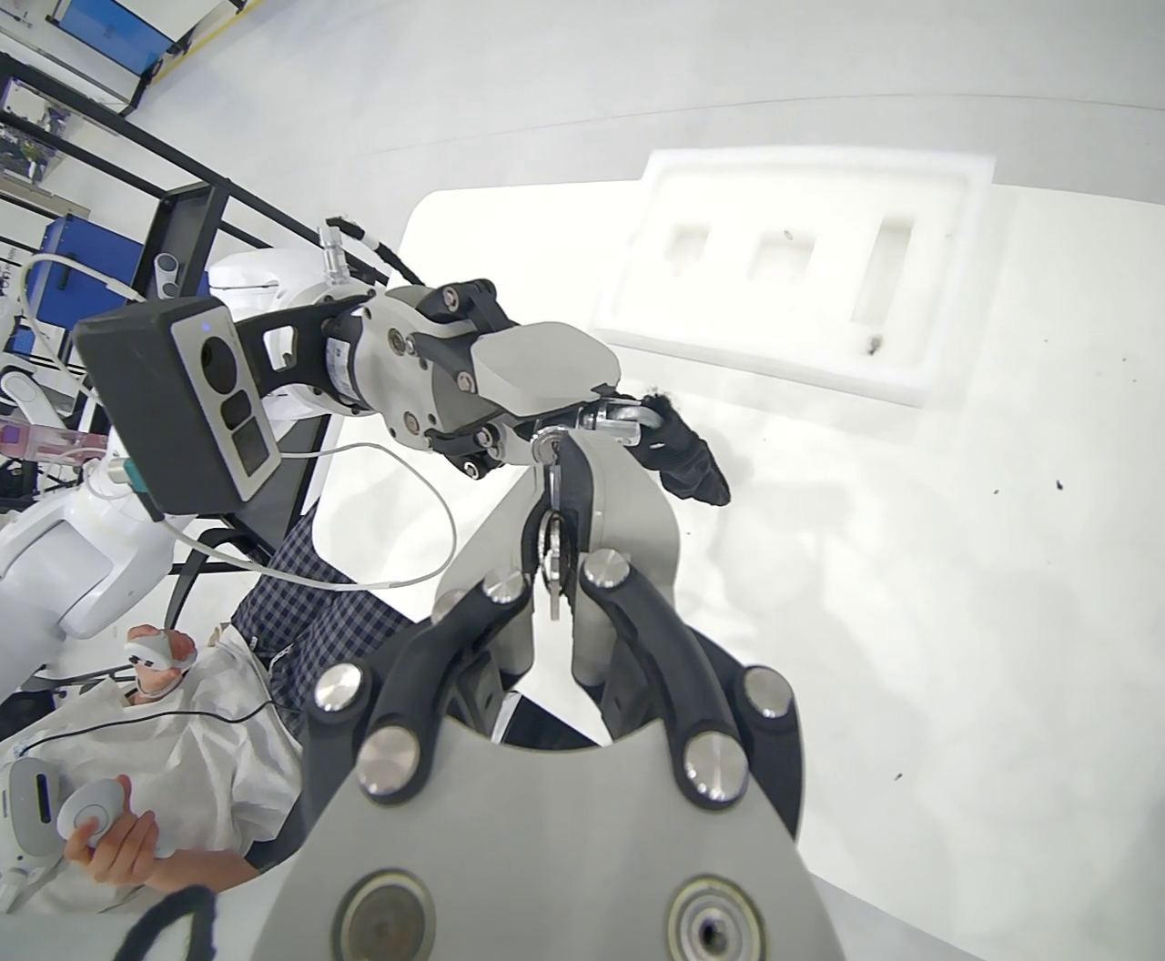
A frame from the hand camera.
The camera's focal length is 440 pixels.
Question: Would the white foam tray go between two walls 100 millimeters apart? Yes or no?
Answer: No

